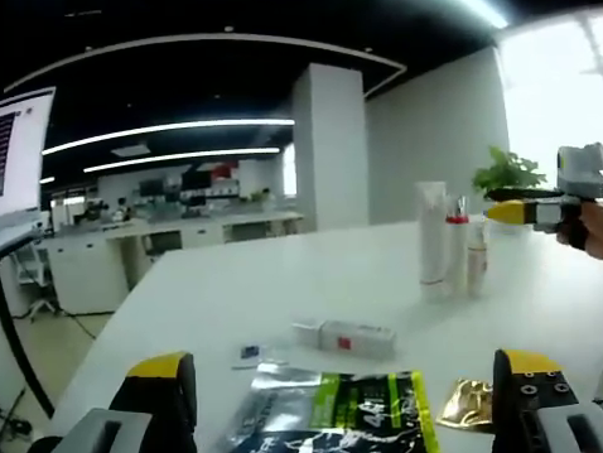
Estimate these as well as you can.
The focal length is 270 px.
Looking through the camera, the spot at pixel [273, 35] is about 2.232 meters away.
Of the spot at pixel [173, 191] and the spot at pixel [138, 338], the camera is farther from the spot at pixel [173, 191].
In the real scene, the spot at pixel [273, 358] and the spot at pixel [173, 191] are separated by 5.457 meters, point to point.
